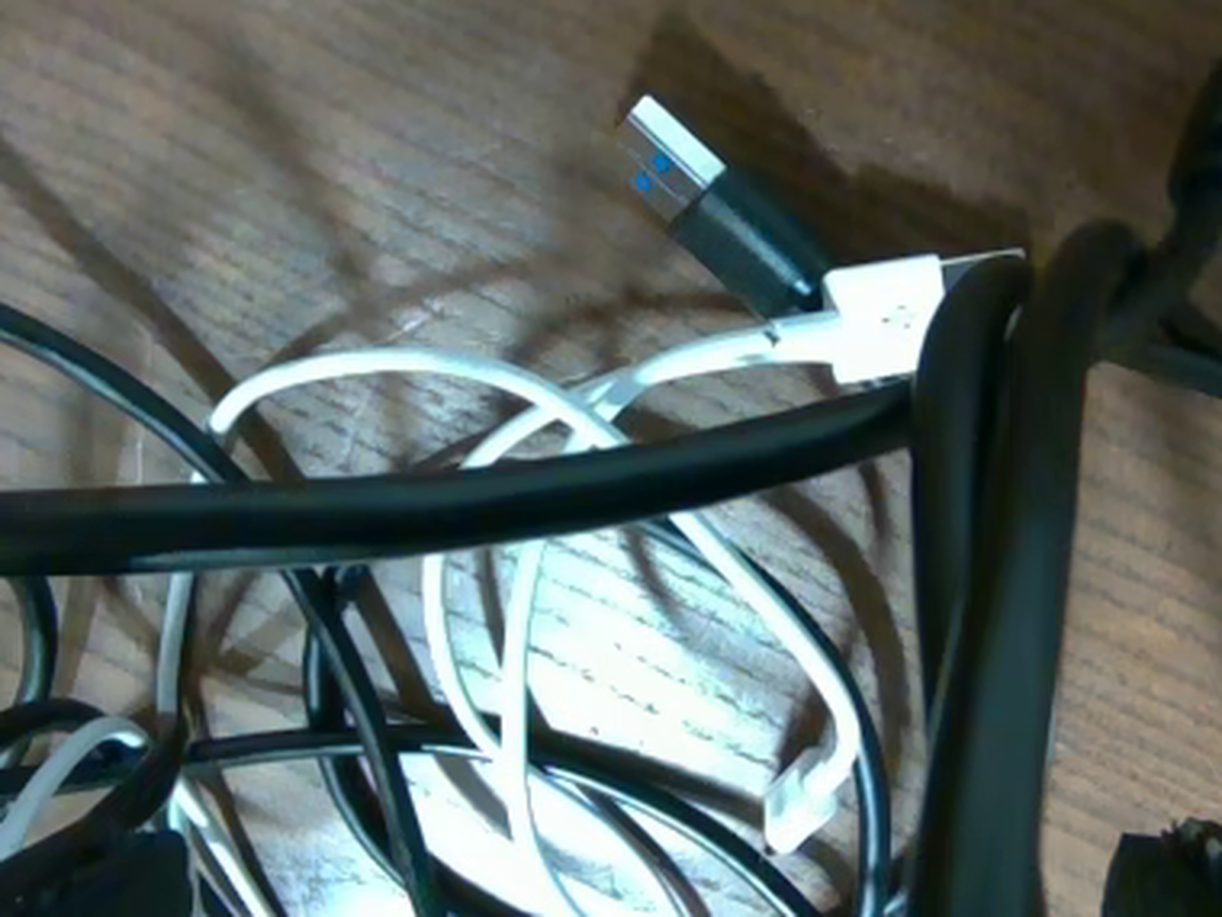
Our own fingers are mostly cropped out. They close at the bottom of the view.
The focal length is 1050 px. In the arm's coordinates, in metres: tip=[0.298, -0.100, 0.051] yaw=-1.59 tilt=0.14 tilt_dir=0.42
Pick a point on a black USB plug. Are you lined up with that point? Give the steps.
Black USB plug: at (731, 226)
Where the gripper would land: (672, 606)
Gap right in the image ≈ 0.007 m
Gap up in the image ≈ 0.055 m
Image right, in the arm's axes = (cos(yaw), sin(yaw)) = (cos(-1.59), sin(-1.59)) = (-0.019, -1.000)
Image up, in the arm's axes = (-sin(yaw), cos(yaw)) = (1.000, -0.019)
Move = gap right × image right + gap up × image up = 0.007 × (-0.019, -1.000) + 0.055 × (1.000, -0.019) = (0.055, -0.008) m
Goal = tip + move = (0.298, -0.100) + (0.055, -0.008) = (0.353, -0.108) m
Length of the move = √(0.055² + (-0.008)²) = 0.056 m
Lined up (within 0.02 m)? 0.056 ≥ 0.02, so no
